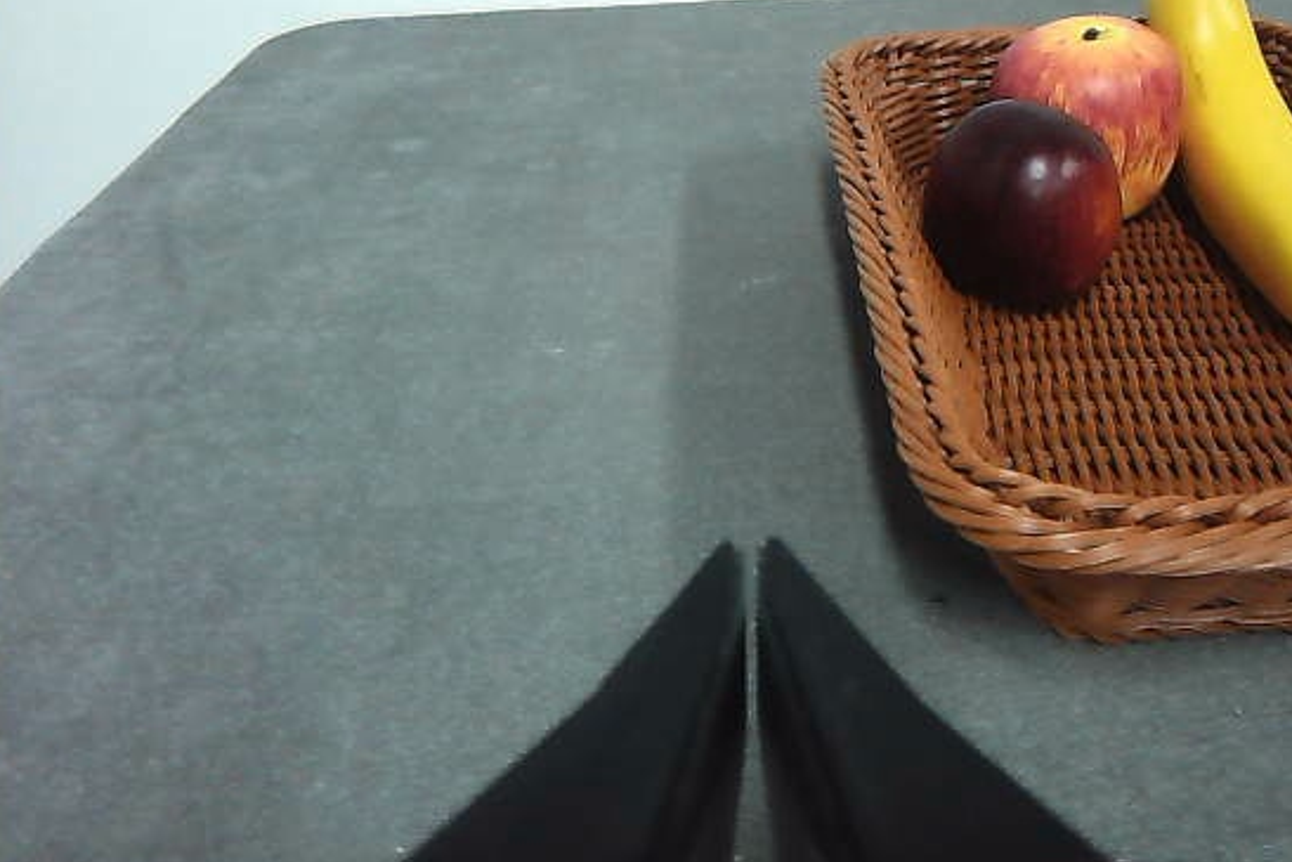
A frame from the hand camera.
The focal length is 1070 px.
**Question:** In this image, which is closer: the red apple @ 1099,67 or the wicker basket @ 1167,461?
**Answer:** wicker basket

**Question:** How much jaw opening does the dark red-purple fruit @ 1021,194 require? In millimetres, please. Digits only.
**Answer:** 61

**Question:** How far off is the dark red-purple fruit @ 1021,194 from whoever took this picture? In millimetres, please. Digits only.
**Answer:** 329

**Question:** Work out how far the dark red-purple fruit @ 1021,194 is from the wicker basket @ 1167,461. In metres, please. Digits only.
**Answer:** 0.090

